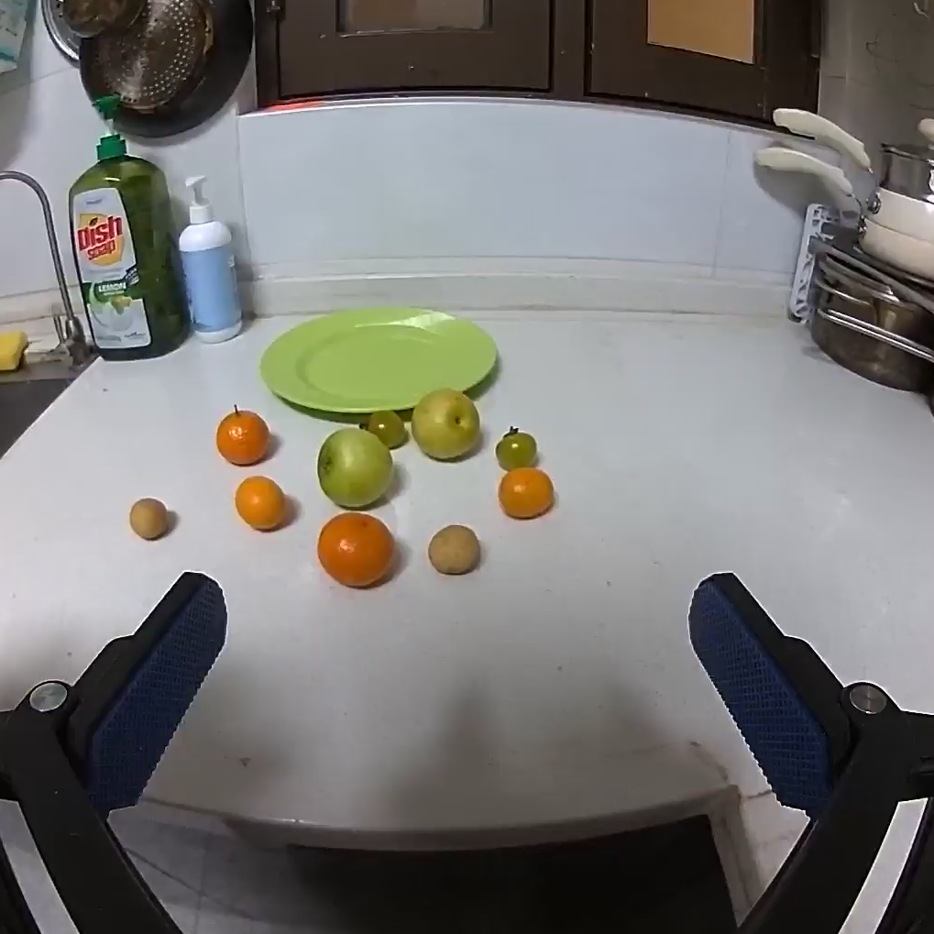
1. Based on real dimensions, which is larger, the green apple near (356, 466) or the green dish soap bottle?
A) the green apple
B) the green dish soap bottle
B)
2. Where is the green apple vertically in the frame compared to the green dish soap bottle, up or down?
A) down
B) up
A)
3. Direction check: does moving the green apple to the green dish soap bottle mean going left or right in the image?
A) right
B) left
B)
